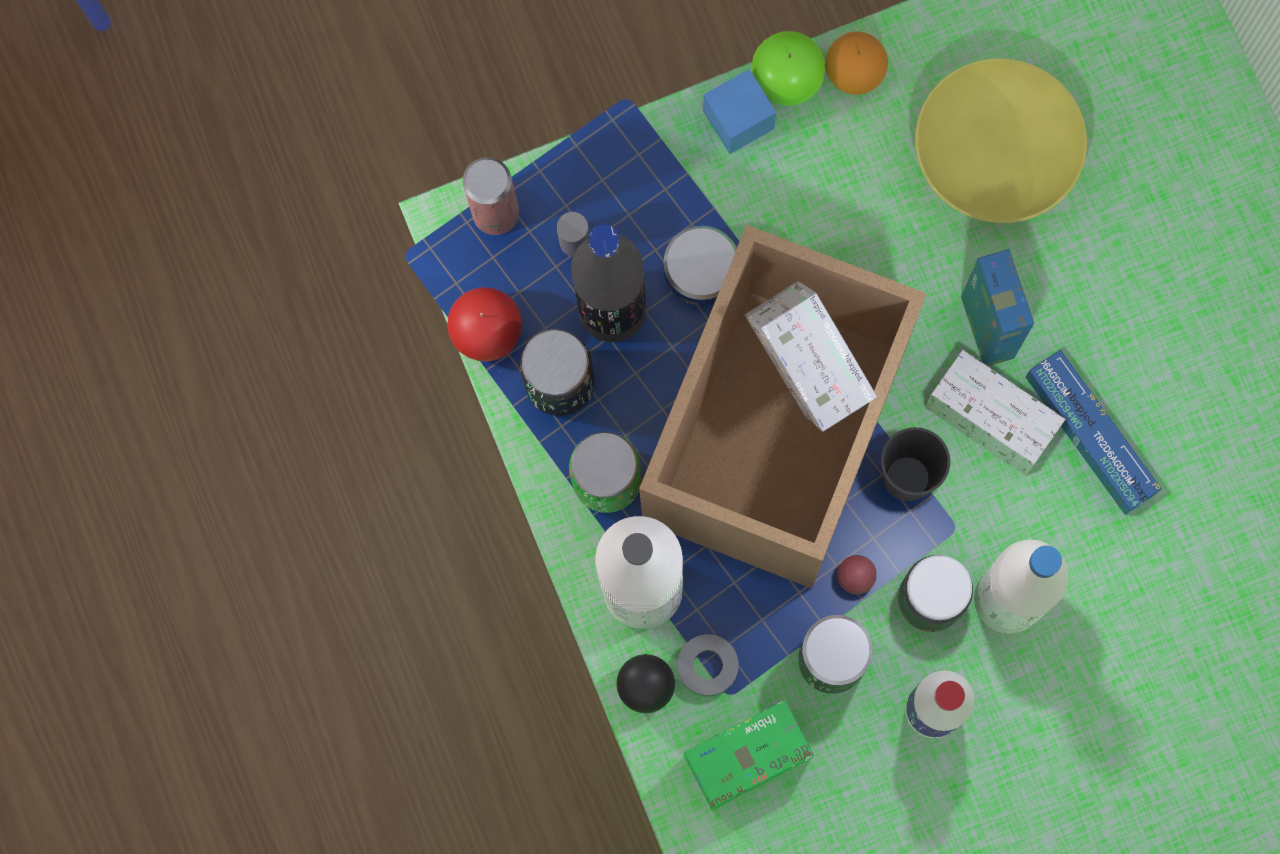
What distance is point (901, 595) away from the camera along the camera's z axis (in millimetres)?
2737

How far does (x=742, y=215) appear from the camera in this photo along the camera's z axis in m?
2.875

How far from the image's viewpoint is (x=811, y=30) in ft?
12.641

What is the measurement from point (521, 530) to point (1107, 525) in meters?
1.145

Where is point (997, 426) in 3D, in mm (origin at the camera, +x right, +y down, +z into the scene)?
(387, -1, 2749)

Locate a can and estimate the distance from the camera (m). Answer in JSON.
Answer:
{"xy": [835, 654], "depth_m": 2.667}

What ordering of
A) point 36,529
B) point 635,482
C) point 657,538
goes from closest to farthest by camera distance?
1. point 657,538
2. point 635,482
3. point 36,529

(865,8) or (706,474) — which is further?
(865,8)

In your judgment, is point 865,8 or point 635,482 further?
point 865,8

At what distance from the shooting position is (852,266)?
2.634 meters

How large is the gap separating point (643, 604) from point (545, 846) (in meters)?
1.139

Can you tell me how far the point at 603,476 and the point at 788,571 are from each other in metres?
0.224

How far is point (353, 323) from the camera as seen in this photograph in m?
3.779

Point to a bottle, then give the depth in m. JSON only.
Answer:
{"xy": [640, 571], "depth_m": 2.517}

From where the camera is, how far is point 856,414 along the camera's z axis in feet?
9.267

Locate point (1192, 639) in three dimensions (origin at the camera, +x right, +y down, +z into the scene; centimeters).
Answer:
(60.3, 23.2, 277.4)

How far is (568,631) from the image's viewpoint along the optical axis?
3685mm

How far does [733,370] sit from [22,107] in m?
1.514

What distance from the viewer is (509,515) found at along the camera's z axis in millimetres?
3719
